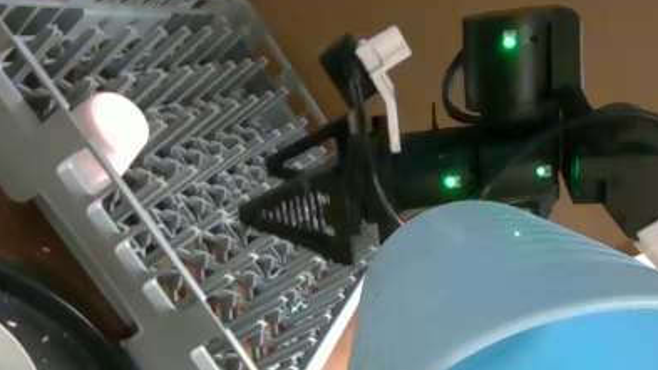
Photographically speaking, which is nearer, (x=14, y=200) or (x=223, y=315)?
(x=14, y=200)

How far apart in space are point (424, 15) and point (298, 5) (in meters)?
0.22

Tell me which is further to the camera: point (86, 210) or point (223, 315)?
point (223, 315)

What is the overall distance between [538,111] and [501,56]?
44 millimetres

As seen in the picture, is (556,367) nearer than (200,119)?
Yes

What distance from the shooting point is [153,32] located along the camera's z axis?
2.417 feet

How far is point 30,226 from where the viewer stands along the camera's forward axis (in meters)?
0.48

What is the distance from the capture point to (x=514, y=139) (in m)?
0.36

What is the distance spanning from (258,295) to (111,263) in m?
0.20

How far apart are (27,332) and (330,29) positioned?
28.52 inches

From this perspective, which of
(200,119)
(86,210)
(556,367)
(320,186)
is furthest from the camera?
(200,119)

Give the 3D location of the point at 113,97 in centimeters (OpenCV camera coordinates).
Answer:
(-18.8, -7.5, 48.7)

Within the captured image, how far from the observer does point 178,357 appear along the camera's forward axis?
469mm

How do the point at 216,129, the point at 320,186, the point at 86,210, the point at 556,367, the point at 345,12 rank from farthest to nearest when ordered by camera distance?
the point at 345,12
the point at 216,129
the point at 86,210
the point at 320,186
the point at 556,367

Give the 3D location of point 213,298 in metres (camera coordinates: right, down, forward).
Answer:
(-0.129, 0.128, 0.603)

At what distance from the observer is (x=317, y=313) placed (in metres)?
0.67

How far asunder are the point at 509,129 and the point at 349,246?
0.432ft

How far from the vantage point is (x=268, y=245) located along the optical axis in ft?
2.23

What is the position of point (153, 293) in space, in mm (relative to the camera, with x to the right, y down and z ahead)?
(-151, 94, 466)

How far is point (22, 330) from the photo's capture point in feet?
1.38

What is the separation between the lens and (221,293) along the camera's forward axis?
0.60 meters

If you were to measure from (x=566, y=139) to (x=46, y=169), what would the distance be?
1.333ft

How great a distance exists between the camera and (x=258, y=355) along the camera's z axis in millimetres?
603
